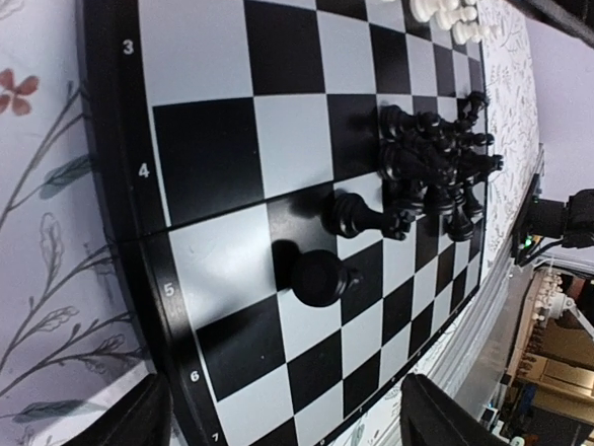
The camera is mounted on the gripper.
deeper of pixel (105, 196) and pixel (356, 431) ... Pixel (356, 431).
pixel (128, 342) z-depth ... 9.8 cm.
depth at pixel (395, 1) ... 14.9 cm.
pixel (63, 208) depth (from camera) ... 8.0 cm.
